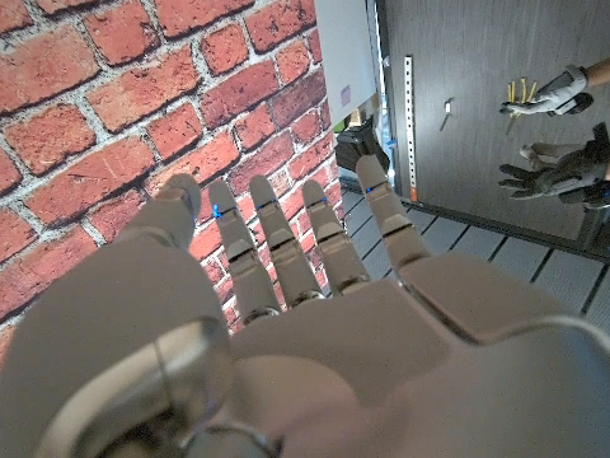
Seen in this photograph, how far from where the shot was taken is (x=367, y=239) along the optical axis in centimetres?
200.7

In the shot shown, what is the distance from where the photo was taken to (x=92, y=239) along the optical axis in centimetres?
42.0

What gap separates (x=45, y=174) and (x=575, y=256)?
209.3 centimetres

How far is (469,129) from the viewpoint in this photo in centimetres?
153.2

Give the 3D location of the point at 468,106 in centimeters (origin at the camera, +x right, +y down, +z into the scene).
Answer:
(78.1, -54.5, 147.4)

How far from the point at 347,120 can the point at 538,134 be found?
0.876m

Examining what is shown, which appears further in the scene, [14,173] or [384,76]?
[384,76]

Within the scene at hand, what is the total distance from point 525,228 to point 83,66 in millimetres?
1970

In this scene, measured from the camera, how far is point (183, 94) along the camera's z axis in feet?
1.502

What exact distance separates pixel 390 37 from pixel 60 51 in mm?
1585

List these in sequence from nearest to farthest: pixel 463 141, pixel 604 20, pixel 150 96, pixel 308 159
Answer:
pixel 150 96, pixel 308 159, pixel 604 20, pixel 463 141

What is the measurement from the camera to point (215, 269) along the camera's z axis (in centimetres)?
60.7

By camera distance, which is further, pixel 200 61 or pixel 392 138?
pixel 392 138

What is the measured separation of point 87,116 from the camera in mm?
375

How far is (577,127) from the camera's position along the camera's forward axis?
125.6 centimetres

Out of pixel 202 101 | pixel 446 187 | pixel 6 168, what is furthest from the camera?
pixel 446 187

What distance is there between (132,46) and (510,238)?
1.966 meters

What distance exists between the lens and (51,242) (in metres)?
0.384

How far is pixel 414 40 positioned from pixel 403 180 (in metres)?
0.778

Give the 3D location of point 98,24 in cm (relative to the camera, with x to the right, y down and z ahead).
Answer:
(-27.8, -25.2, 35.9)

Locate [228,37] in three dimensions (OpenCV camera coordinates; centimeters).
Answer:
(-13.5, -30.3, 48.4)

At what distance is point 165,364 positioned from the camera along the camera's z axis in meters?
0.042

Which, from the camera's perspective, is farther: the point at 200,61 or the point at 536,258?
the point at 536,258
